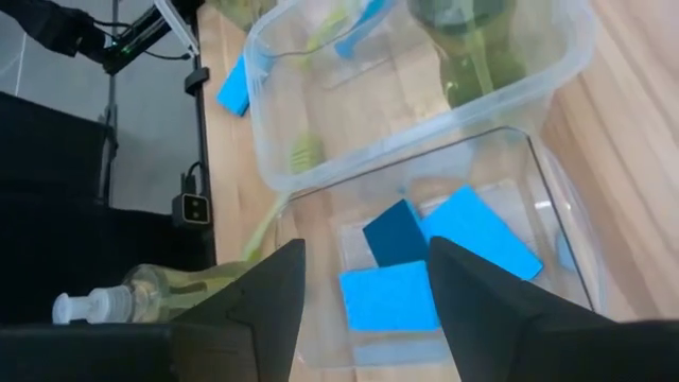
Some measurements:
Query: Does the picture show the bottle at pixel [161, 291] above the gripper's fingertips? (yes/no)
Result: No.
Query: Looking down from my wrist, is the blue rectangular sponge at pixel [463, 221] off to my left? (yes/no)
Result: No.
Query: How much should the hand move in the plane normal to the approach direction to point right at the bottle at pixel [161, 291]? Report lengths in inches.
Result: 5.8 to the left and 4.4 down
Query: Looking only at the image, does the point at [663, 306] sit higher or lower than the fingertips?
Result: Lower.
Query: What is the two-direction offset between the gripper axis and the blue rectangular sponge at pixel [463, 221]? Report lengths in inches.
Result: 4.4 to the right and 3.4 down
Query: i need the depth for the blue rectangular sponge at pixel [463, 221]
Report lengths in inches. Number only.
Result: 13.2
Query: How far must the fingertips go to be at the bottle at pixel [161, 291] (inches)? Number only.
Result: 8.9
